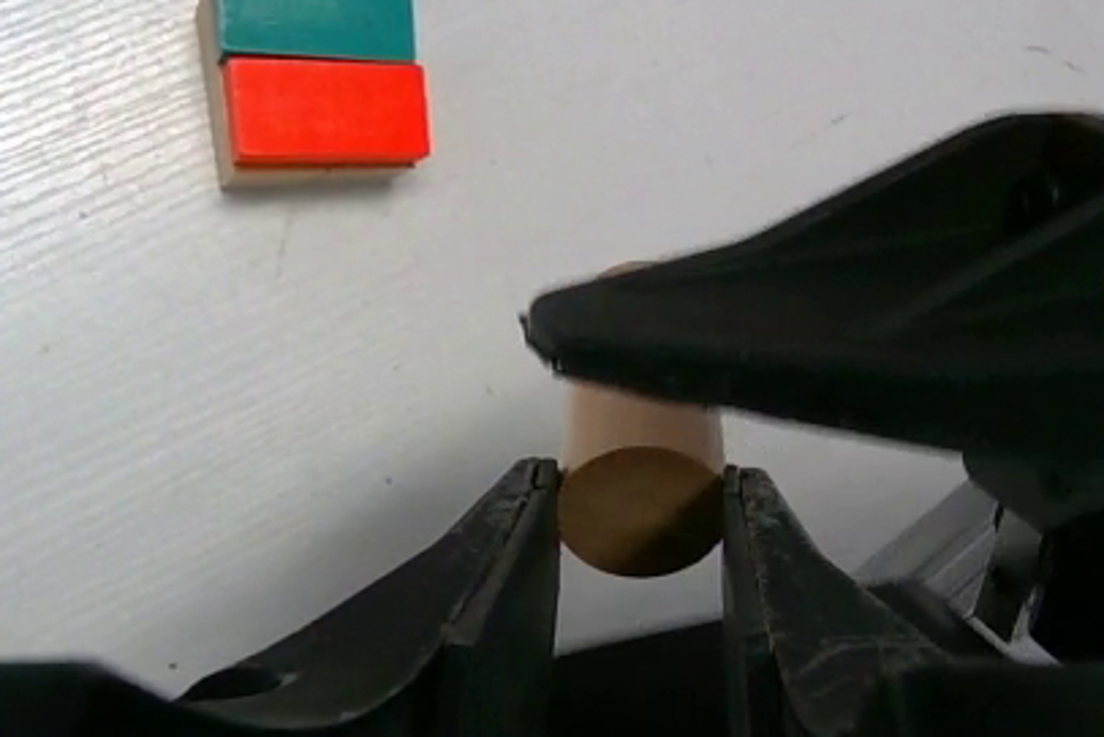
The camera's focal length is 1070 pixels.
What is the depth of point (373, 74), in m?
0.285
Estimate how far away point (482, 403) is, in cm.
33.8
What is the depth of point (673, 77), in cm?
37.1
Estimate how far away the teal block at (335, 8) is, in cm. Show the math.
Physical span ≈ 4.9 cm
Endpoints: (215, 4), (410, 12)
Span in the image = √((410 − 215)² + (12 − 4)²) = 195 px
Depth = focal length × physical span / span in the image = 1070 × 4.9 / 195 = 26.9 cm
